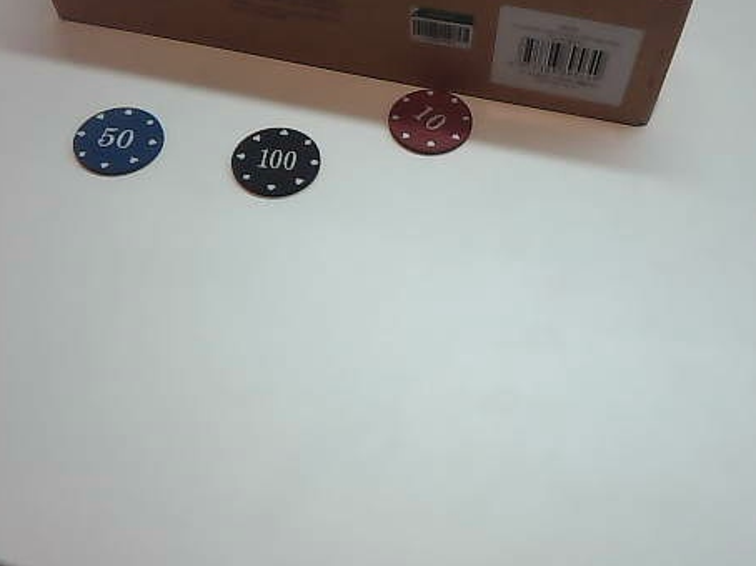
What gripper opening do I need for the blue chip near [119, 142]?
Best guess: 3.9 cm.

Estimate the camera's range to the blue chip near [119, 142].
The blue chip near [119, 142] sits about 33.4 cm away.

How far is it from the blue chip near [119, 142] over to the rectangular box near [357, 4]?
Just about 12.0 cm.

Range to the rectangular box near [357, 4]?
I'd estimate 32.8 cm.

